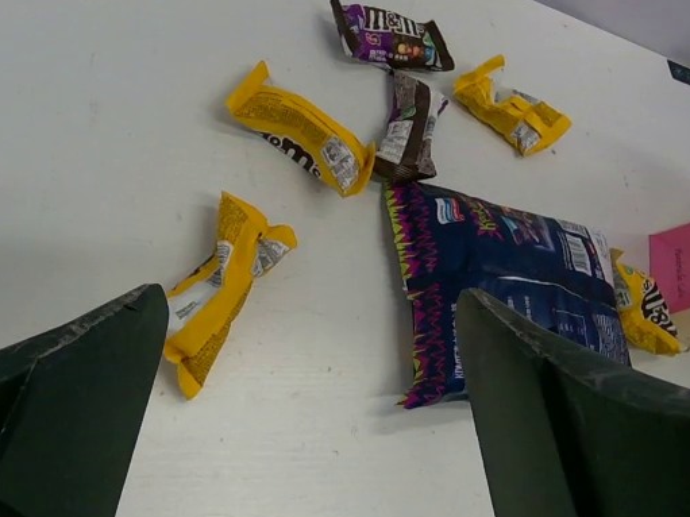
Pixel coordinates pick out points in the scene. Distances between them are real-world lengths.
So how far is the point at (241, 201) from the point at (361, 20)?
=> The distance of the point at (241, 201) from the point at (361, 20) is about 0.216 m.
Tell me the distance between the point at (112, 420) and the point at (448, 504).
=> The point at (112, 420) and the point at (448, 504) sit about 0.333 m from each other.
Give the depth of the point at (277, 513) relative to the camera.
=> The point at (277, 513) appears at a camera distance of 0.333 m.
